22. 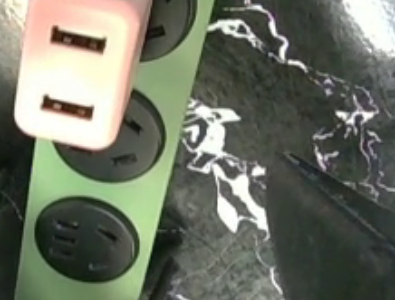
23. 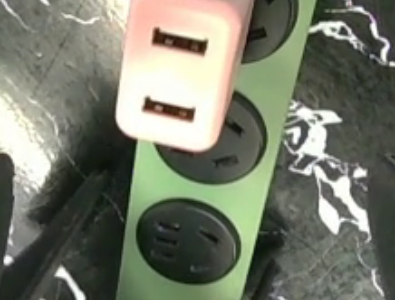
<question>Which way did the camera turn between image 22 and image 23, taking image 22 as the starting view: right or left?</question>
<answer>left</answer>
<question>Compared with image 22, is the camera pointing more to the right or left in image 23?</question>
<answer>left</answer>
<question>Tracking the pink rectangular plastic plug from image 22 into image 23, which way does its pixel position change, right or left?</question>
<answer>right</answer>
